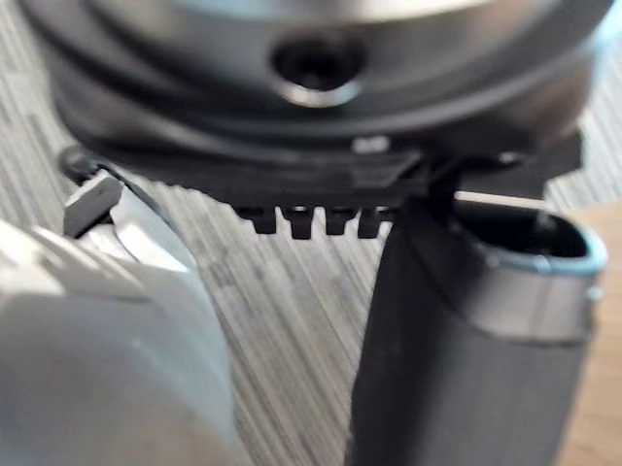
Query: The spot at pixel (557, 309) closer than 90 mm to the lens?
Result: Yes.
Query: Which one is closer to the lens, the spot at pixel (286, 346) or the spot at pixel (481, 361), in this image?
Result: Looks like the spot at pixel (481, 361).
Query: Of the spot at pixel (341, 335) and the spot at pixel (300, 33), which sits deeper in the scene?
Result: Probably the spot at pixel (341, 335).
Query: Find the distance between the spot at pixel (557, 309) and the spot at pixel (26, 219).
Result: 650 mm or so.
